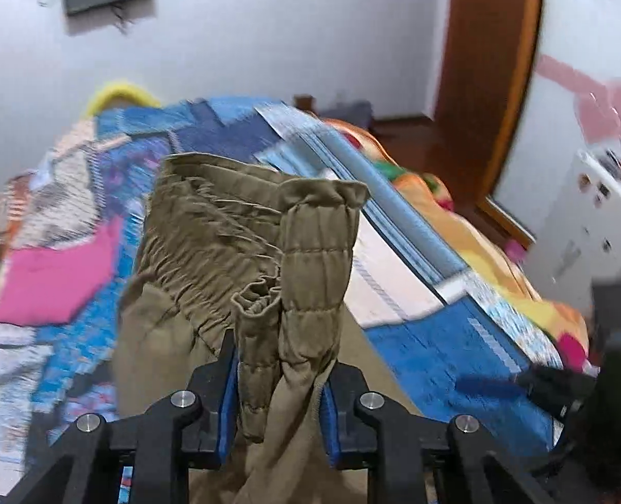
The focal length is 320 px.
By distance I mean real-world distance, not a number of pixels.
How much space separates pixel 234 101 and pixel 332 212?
76.4 cm

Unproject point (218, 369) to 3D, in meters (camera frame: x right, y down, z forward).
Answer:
(-0.027, 0.035, 0.088)

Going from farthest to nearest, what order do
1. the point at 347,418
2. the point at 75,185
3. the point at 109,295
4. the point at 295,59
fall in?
the point at 295,59 > the point at 75,185 > the point at 109,295 > the point at 347,418

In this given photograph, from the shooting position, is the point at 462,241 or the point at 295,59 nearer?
the point at 462,241

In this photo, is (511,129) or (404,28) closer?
(511,129)

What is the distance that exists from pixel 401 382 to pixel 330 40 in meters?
1.838

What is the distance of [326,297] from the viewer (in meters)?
0.087

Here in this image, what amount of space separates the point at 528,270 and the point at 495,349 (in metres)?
0.874

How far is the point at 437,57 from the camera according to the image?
1.906 m

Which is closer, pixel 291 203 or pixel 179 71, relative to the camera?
pixel 291 203

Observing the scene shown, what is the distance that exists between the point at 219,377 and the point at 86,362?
261 mm

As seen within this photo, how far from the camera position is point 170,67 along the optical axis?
120.7cm

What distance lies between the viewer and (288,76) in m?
1.569

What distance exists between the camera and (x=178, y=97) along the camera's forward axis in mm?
1327

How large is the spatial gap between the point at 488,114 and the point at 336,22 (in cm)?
113.8

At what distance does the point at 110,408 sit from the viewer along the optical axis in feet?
0.643

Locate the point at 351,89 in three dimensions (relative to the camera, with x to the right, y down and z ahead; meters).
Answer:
(0.282, -1.036, 1.830)

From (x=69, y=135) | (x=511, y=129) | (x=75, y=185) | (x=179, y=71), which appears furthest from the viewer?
(x=179, y=71)

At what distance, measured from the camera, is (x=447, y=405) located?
23.5 cm

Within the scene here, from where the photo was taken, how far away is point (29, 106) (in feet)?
2.923

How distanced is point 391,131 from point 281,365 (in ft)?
7.466

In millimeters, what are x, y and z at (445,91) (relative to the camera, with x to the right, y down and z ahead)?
(1028, -1183, 1989)

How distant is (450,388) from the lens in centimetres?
25.2
